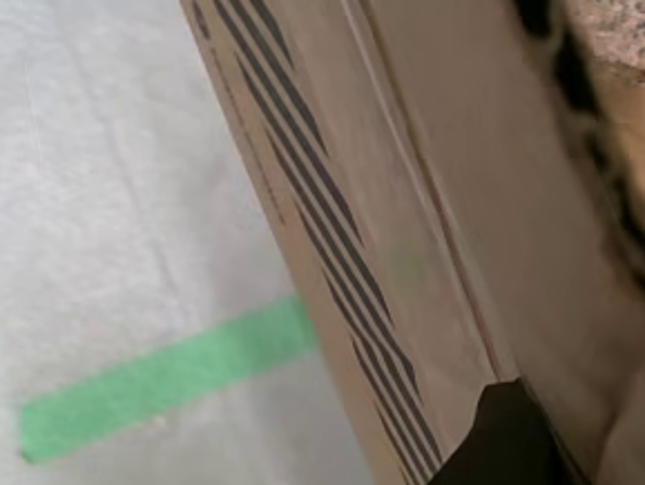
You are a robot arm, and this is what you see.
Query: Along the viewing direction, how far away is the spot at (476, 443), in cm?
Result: 8.1 centimetres
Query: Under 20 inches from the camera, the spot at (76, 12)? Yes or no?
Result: yes
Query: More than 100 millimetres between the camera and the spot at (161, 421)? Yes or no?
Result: yes
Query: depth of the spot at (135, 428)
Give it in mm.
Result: 273 millimetres
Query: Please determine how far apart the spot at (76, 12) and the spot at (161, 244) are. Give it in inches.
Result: 2.9 inches
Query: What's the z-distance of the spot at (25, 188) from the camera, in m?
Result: 0.274 metres
